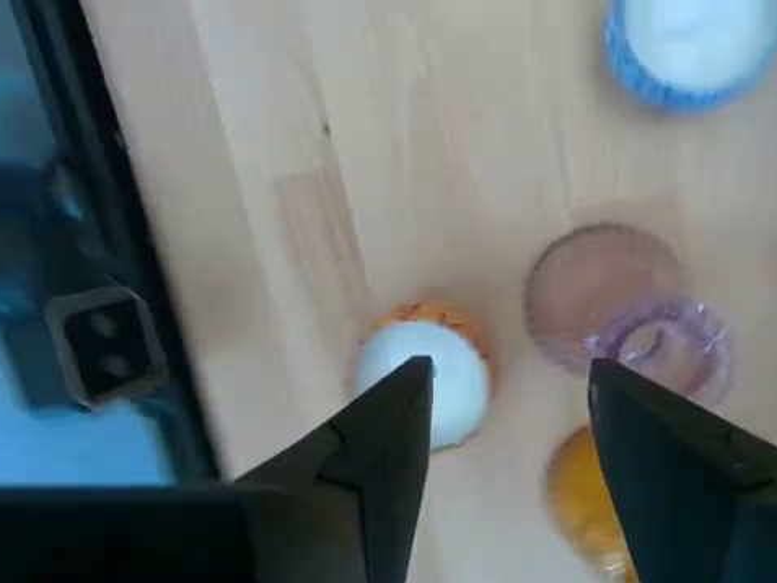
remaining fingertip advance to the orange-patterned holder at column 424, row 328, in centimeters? 9.4 centimeters
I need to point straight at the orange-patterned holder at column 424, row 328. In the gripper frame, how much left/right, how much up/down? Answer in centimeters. 2.8 centimeters to the left / 3.0 centimeters down
